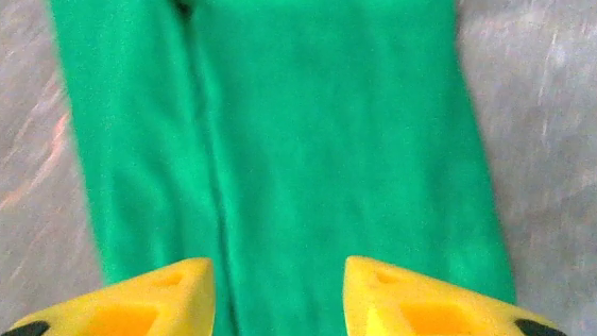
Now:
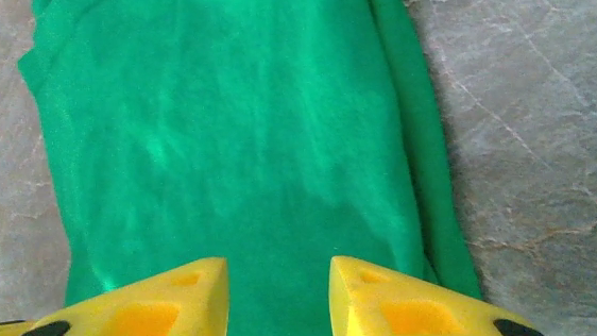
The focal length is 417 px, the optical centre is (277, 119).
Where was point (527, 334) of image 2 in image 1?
on the gripper
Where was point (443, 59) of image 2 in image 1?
hidden
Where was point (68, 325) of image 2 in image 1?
on the gripper
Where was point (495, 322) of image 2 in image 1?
on the gripper
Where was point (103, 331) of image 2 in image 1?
on the gripper
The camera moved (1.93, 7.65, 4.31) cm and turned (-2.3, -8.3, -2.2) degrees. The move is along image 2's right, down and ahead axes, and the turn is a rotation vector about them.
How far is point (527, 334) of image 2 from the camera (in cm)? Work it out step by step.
In image 1: it moves with the camera, so can't triangulate
Depth ≈ 6.0 cm
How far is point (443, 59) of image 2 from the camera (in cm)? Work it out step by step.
In image 1: hidden, so can't triangulate
Depth ≈ 11.6 cm
